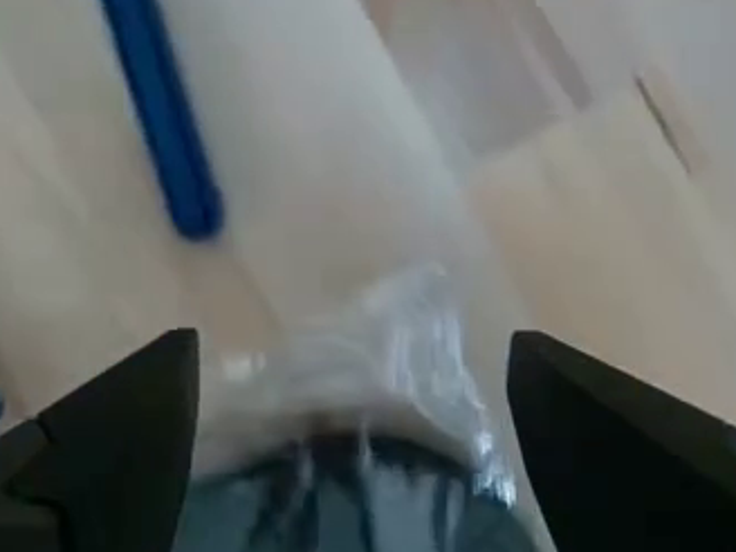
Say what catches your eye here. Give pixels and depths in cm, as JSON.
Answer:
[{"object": "dark round tin", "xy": [348, 528], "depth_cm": 13.8}]

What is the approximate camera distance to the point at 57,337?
0.459ft

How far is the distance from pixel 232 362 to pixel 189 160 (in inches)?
1.59

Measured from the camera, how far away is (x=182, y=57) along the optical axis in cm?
13.7

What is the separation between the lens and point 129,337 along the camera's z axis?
0.141m

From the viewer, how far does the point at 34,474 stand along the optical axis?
61 millimetres

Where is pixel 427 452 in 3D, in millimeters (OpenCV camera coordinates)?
(11, 34, 144)

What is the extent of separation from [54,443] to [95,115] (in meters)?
0.088

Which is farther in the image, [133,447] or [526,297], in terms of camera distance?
[526,297]

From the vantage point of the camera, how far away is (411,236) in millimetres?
142

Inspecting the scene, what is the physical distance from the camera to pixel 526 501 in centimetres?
14.7

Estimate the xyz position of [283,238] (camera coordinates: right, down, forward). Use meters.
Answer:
(-0.017, -0.007, 0.141)

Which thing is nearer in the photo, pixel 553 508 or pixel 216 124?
pixel 553 508

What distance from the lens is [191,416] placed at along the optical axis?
9.9 cm

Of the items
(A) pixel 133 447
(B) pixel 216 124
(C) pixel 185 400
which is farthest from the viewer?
(B) pixel 216 124

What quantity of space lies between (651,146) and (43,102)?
0.118m

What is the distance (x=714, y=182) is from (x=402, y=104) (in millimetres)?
60

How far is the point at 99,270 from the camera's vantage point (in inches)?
5.48
